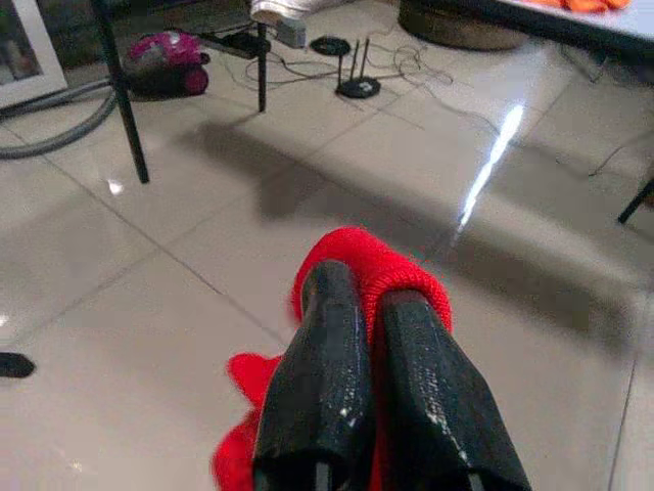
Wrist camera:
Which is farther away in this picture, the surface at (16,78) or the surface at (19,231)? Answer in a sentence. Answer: The surface at (16,78) is farther.
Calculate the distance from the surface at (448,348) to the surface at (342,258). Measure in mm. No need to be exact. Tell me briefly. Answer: Looks like 38 millimetres.
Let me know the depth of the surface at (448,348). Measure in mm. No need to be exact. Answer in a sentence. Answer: The camera is 65 millimetres from the surface at (448,348).
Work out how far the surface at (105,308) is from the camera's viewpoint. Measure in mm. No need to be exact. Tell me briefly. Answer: 841 millimetres, roughly.
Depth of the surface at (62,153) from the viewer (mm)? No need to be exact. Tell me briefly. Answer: About 1108 millimetres from the camera.
